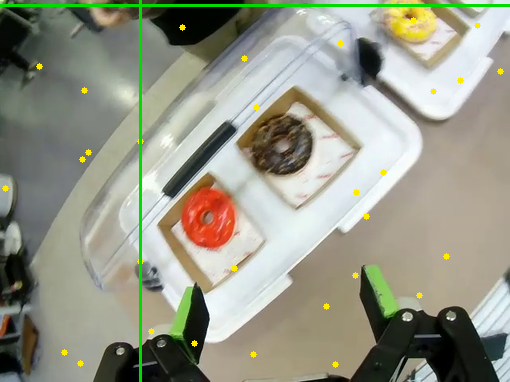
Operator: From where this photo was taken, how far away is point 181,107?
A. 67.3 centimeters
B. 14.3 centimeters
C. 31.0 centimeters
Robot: C. 31.0 centimeters
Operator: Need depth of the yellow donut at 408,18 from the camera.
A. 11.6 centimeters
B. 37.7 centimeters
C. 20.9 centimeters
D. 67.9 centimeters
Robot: B. 37.7 centimeters
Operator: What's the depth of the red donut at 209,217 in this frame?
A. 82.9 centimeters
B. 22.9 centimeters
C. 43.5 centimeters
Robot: C. 43.5 centimeters
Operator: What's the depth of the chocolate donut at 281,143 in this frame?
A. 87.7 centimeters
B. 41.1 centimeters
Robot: B. 41.1 centimeters
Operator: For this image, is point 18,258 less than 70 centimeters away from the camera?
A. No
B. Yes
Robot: A. No
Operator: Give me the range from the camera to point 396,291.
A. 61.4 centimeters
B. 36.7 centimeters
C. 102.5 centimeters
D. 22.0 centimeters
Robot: B. 36.7 centimeters
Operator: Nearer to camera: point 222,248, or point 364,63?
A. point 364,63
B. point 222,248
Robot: A. point 364,63
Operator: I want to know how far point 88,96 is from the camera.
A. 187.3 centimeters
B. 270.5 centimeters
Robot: A. 187.3 centimeters
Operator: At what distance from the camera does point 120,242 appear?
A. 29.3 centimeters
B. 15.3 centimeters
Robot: A. 29.3 centimeters
